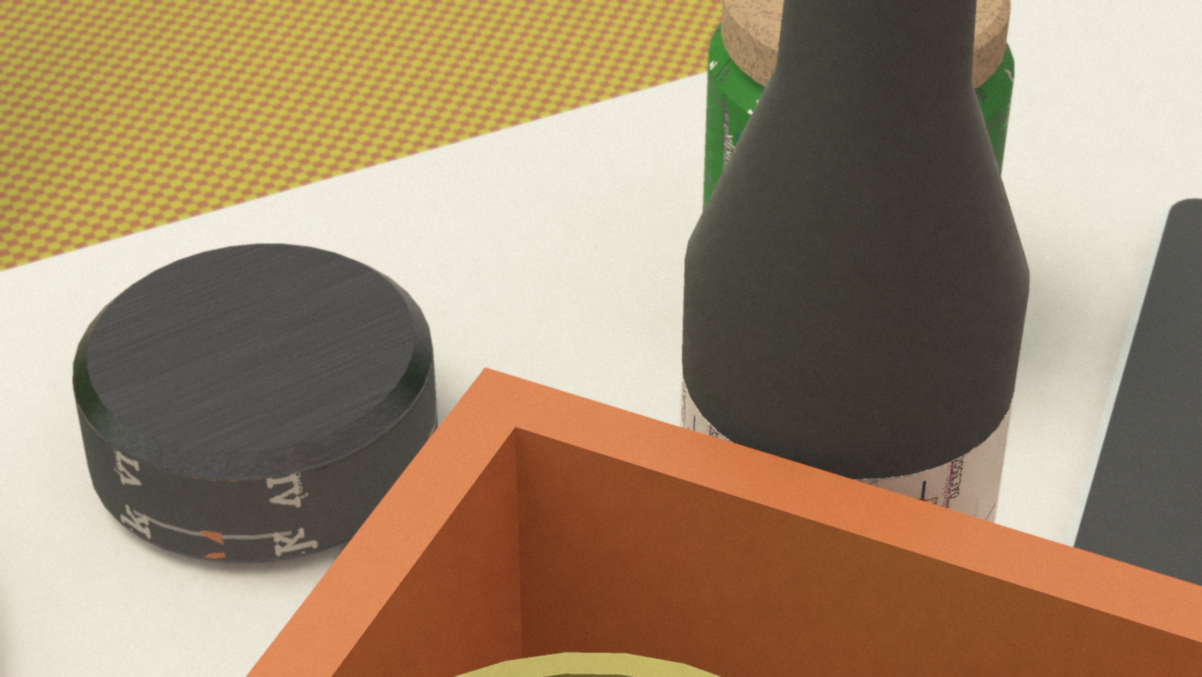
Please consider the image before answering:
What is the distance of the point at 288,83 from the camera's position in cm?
207.4

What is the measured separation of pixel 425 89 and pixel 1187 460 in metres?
1.554

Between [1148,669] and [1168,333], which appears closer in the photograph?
[1148,669]

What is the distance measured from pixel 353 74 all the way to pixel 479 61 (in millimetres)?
114

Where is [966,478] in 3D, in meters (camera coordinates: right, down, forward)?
(0.064, 0.025, 0.409)

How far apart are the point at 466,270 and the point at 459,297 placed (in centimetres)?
1.2

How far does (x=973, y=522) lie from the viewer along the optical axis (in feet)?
1.262

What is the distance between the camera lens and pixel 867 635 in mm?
396

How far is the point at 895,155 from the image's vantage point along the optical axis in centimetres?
37.2

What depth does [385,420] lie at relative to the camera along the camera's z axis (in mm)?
536

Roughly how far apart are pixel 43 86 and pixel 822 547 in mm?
1782

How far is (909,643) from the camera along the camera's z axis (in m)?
0.393

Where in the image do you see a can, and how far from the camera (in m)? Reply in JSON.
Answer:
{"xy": [253, 400], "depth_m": 0.537}

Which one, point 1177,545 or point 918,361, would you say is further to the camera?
point 1177,545

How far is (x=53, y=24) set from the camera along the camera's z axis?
2.149m

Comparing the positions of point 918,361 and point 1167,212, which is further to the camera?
point 1167,212

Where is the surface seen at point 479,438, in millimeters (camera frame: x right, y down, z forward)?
(-21, 17, 400)

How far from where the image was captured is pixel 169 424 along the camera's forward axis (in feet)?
1.740
